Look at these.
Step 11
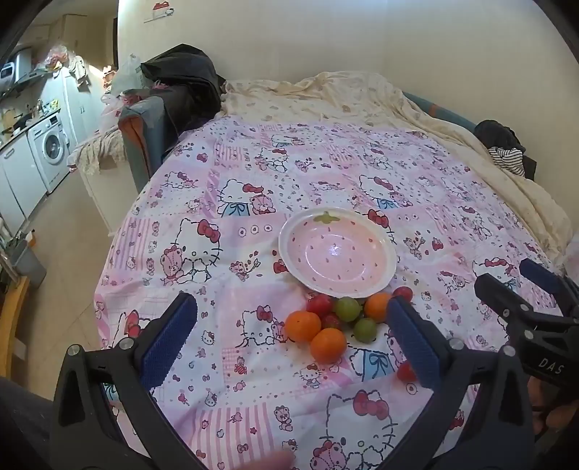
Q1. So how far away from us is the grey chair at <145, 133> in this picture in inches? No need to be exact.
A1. roughly 16 inches

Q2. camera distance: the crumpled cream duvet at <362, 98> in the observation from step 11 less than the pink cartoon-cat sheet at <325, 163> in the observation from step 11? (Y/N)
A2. N

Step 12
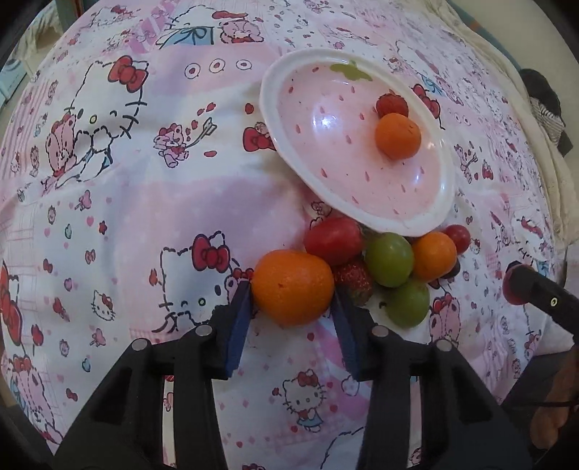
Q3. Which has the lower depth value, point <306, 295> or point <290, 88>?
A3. point <306, 295>

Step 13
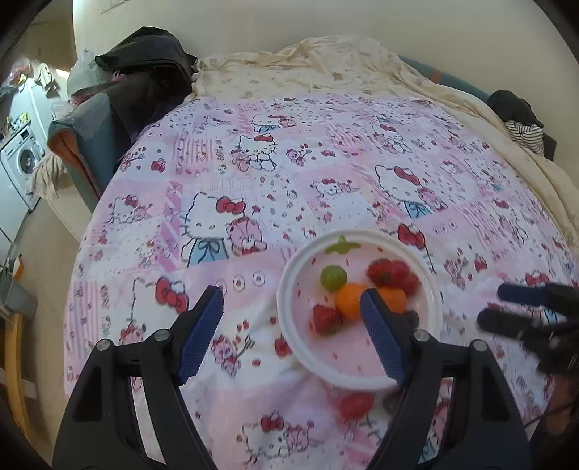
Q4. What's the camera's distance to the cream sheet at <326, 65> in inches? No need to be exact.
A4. roughly 38 inches

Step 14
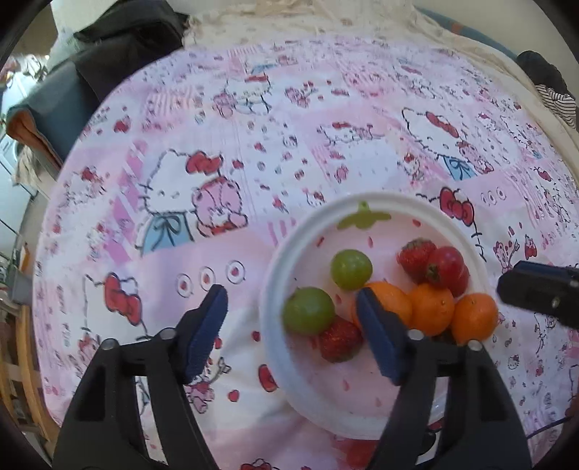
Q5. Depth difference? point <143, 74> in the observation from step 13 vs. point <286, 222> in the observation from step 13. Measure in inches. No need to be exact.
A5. roughly 10 inches

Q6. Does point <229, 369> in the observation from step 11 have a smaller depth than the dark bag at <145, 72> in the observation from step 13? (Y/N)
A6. Y

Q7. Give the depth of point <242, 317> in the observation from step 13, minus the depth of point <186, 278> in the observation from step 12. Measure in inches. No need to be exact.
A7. 5 inches

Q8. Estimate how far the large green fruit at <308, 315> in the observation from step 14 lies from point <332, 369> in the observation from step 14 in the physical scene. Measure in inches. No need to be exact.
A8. roughly 2 inches

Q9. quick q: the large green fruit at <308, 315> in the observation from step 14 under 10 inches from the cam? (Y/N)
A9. Y

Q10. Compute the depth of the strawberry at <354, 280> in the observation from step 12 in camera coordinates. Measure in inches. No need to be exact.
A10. roughly 5 inches

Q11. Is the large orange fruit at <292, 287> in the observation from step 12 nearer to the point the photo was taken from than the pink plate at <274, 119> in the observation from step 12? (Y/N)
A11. Y

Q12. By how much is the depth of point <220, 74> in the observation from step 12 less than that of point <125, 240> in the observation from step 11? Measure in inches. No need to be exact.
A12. 6 inches

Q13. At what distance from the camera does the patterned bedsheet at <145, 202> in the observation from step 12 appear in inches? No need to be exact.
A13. roughly 4 inches

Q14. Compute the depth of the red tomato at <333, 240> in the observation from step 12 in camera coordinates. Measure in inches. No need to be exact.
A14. roughly 5 inches

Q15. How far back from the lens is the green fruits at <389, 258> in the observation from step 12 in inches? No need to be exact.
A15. roughly 5 inches

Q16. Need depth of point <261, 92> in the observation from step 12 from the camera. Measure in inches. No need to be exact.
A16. roughly 5 inches

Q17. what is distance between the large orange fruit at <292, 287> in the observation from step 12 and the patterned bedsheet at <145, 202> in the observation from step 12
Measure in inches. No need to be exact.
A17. roughly 4 inches

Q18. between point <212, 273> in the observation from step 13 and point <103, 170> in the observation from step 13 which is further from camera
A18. point <103, 170> in the observation from step 13

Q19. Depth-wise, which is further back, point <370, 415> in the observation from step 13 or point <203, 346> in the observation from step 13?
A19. point <370, 415> in the observation from step 13

